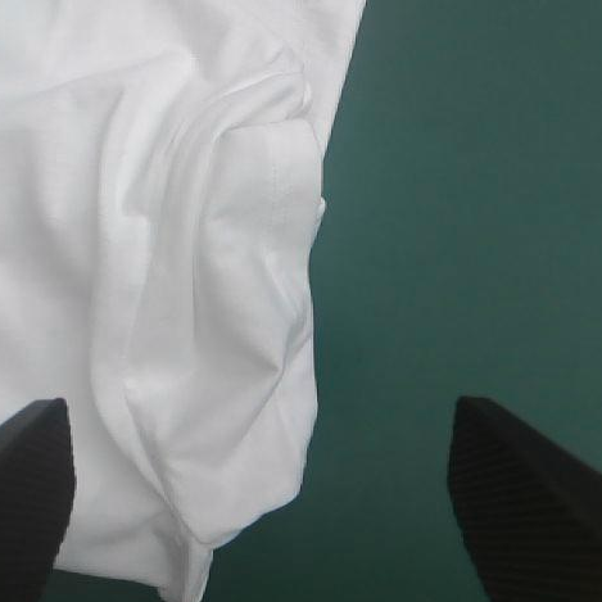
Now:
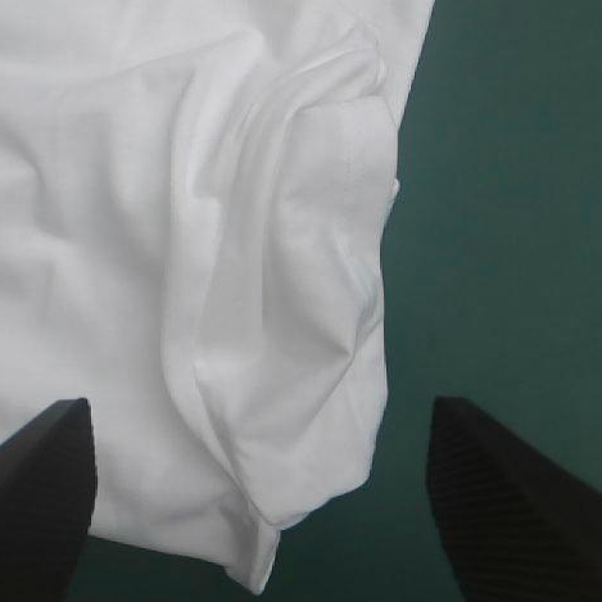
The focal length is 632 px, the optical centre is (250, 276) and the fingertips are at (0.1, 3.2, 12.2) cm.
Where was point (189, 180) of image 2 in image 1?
[118, 198]
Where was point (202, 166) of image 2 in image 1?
[131, 184]
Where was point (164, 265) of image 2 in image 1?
[93, 284]
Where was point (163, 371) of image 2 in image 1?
[92, 391]
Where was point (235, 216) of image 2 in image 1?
[164, 235]
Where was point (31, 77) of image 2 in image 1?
out of view
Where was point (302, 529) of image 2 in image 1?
[235, 546]
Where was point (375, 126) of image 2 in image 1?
[300, 147]
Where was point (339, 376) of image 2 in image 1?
[269, 392]
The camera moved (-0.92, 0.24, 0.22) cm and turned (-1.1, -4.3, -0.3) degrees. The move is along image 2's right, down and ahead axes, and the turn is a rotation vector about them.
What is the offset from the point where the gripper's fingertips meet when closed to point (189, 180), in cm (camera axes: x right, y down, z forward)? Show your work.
Match in image 1: (118, 198)
Lens distortion: small
Corrected for the turn = (118, 198) rotated by (1.1, 4.3, 0.3) degrees = (167, 186)
Parallax in x = 167 - 189 = -22 px
Pixels from centre = 167 - 250 = -83 px
Depth = (focal length · move right - pixels from centre · move ahead) / parallax = (632 · (-0.92) - (-83) · 0.22) / (-22) = (-581.44 - (-18.26)) / (-22) = -563.18 / (-22) = 25.6 cm
Right of the camera = (x - centre x) · depth / focal length = (189 - 250) · 25.6 / 632 = -2.5 cm
Down from the camera = (y - centre y) · depth / focal length = (180 - 276) · 25.6 / 632 = -3.9 cm
Offset = (right, down, depth) - fingertips = (-2.5, -3.9, 25.6) - (0.1, 3.2, 12.2) = (-2.6, -7.1, 13.4) cm
Between the fingers? no
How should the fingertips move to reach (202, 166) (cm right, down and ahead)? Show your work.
Match in image 1: (131, 184)
Lens distortion: small
Corrected for the turn = (131, 184) rotated by (1.1, 4.3, 0.3) degrees = (180, 172)
Parallax in x = 180 - 202 = -22 px
Pixels from centre = 180 - 250 = -70 px
Depth = (focal length · move right - pixels from centre · move ahead) / parallax = (632 · (-0.92) - (-70) · 0.22) / (-22) = (-581.44 - (-15.4)) / (-22) = -566.04 / (-22) = 25.7 cm
Right of the camera = (x - centre x) · depth / focal length = (202 - 250) · 25.7 / 632 = -2.0 cm
Down from the camera = (y - centre y) · depth / focal length = (166 - 276) · 25.7 / 632 = -4.5 cm
Offset = (right, down, depth) - fingertips = (-2.0, -4.5, 25.7) - (0.1, 3.2, 12.2) = (-2.1, -7.7, 13.5) cm
Between the fingers? no
